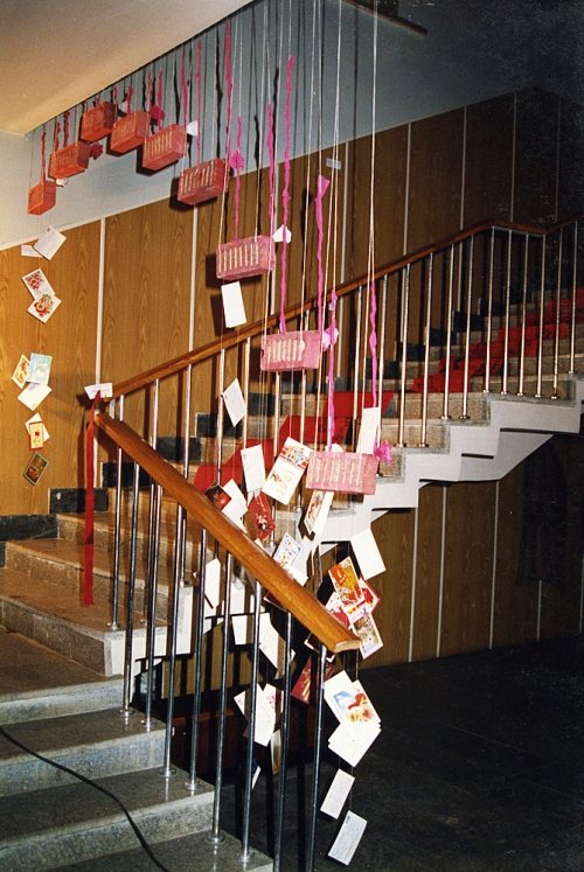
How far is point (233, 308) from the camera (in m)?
3.268
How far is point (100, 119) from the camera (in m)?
3.865
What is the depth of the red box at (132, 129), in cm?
365.2
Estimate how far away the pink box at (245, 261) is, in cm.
292.2
